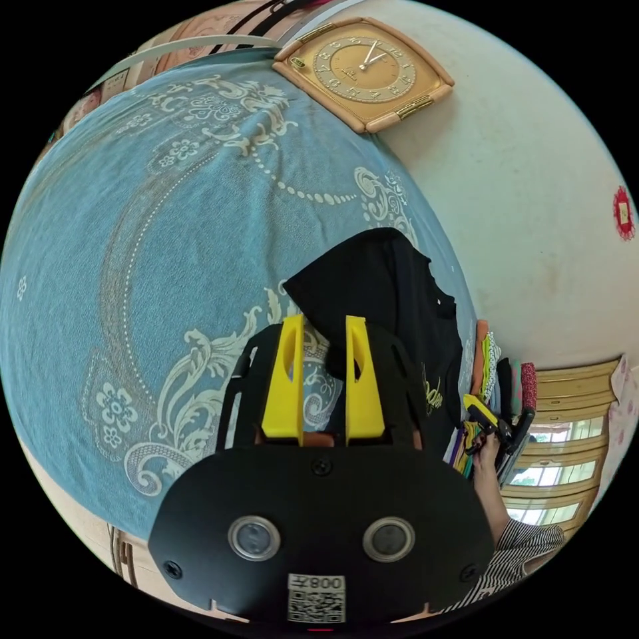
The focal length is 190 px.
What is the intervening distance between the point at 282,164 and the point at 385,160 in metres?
0.500

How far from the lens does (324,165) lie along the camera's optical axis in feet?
1.053

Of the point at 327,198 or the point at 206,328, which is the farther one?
the point at 327,198

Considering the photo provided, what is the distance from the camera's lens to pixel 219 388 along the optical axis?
182 millimetres

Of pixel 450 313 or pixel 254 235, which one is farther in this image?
pixel 450 313

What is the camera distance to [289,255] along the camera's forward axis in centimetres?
25.7

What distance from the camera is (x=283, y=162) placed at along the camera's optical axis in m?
0.259

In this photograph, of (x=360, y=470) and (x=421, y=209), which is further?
(x=421, y=209)

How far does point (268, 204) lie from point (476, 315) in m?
1.575

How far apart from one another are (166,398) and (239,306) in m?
0.135

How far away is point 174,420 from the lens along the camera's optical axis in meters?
0.146

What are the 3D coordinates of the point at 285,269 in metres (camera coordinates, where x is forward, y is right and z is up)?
(0.251, -0.052, 0.075)

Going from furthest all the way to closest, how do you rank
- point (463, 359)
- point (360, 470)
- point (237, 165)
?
1. point (463, 359)
2. point (237, 165)
3. point (360, 470)

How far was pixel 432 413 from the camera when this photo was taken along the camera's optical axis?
0.505 meters

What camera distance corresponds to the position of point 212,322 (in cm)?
18.6

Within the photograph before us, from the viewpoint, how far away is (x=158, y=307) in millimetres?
150

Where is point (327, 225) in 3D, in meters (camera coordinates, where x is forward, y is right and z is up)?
(0.306, 0.007, 0.175)

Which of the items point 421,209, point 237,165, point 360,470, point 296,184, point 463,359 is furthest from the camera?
point 463,359

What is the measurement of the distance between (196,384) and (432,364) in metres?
0.605

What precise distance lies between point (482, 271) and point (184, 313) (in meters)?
1.363

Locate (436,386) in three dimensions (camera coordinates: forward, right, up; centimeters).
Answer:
(52.9, 37.5, -20.8)

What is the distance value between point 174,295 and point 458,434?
1276mm

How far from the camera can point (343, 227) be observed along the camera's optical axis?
1.096 feet
